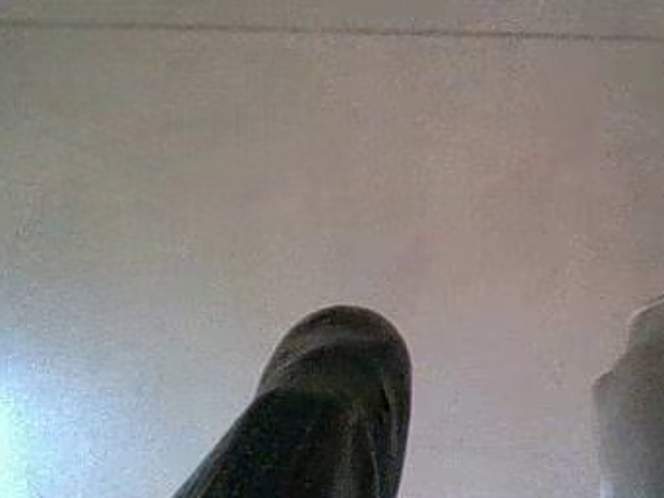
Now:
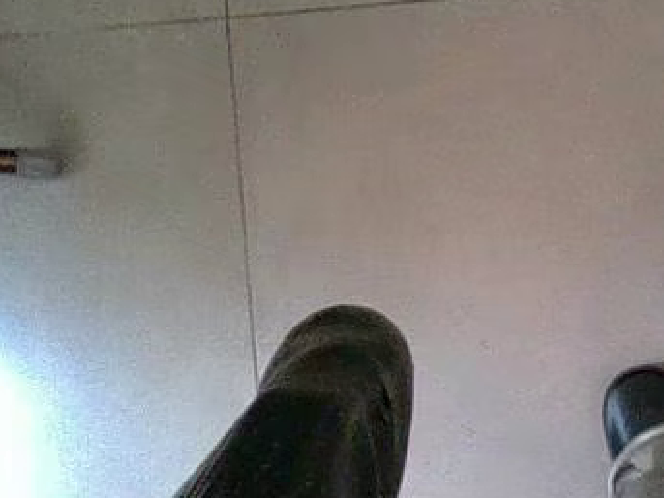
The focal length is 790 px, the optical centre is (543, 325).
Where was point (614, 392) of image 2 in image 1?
hidden
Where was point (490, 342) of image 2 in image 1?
[149, 388]
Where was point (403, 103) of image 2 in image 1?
[99, 127]
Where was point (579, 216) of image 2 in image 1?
[256, 265]
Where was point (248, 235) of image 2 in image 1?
out of view
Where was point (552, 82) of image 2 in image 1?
[248, 122]
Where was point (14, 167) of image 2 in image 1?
out of view
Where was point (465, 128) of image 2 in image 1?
[155, 160]
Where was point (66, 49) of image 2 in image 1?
out of view
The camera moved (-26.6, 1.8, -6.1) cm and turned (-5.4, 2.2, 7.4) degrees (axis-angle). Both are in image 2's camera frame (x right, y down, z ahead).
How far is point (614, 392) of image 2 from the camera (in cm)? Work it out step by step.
Match in image 1: hidden, so can't triangulate
Depth by eye ≈ 62.3 cm
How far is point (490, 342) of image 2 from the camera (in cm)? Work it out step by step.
Match in image 1: (149, 388)
Lens distortion: small
With the camera's turn undone = (149, 388) rotated by (5.4, -2.2, -7.4) degrees = (120, 367)
Parallax in x = 120 − 490 = -370 px
Pixels from centre = 120 − 543 = -423 px
Depth = (focal length × move right − pixels from centre × move ahead) / parallax = (790 × (-26.6) − (-423) × (-6.1)) / (-370) = (-21014 − 2580.3) / (-370) = -23594.3 / (-370) = 63.8 cm
